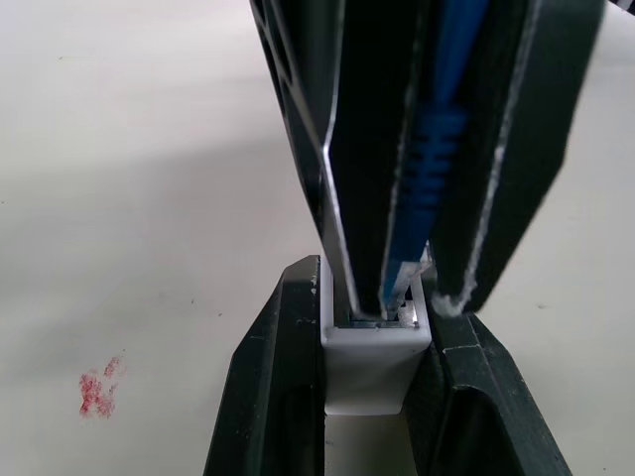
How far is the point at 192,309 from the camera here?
0.363 ft

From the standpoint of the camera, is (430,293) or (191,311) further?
(191,311)

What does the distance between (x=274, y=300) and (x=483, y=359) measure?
0.123 feet

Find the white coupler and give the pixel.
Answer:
(372, 372)

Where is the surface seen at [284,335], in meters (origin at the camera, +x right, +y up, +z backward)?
(-0.006, -0.016, -0.066)

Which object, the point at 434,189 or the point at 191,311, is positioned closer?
the point at 434,189

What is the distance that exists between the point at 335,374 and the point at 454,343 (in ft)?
0.07

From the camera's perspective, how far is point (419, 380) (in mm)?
71

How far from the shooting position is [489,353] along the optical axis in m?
0.07

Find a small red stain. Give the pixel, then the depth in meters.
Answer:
[97,389], 0.098 meters

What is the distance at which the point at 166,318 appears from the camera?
109 mm

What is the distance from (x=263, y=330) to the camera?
2.69 inches

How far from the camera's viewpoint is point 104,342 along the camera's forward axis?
105 mm

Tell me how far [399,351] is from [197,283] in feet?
0.23

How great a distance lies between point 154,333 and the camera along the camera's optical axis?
10.7 cm

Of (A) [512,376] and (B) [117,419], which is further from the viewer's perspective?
(B) [117,419]

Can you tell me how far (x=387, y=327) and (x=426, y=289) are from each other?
0.041 feet

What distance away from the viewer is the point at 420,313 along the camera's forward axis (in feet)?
0.23

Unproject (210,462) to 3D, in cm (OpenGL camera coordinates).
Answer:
(-1.5, -3.1, -5.4)
